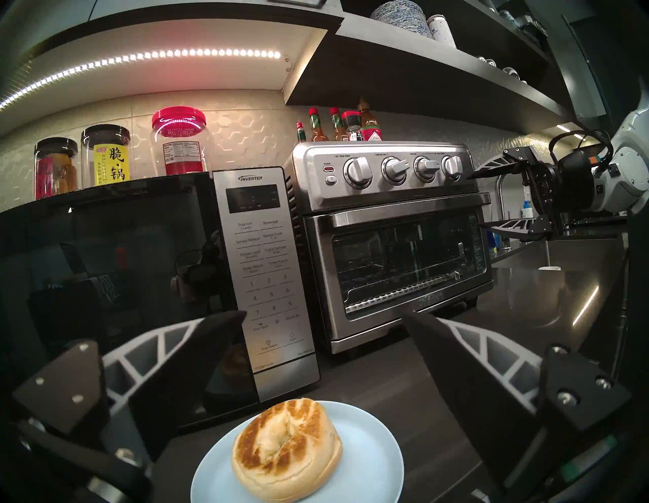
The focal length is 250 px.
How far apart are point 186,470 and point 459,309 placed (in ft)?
1.765

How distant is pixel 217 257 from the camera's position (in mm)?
276

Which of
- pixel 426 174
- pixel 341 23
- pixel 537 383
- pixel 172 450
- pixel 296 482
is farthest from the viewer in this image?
pixel 341 23

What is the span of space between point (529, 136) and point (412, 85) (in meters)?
1.249

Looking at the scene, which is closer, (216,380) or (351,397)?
(216,380)

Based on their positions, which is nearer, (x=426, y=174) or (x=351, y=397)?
(x=351, y=397)

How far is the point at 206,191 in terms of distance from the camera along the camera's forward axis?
10.69 inches

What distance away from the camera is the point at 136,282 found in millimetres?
241

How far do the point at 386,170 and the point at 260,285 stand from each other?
26.0cm

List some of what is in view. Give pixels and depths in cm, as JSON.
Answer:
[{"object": "bagel", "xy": [286, 449], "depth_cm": 18.3}]

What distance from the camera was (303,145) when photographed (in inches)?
13.99

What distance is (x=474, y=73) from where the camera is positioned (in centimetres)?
64.5

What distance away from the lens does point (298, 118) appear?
0.725 meters

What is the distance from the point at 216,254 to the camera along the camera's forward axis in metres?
0.276

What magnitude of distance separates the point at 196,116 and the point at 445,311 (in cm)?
68.4

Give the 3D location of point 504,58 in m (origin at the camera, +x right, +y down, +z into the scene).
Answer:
(0.971, -1.026, 1.044)

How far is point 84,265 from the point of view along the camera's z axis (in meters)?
0.218

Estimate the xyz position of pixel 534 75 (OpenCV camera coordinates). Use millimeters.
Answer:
(1266, -1044, 1129)
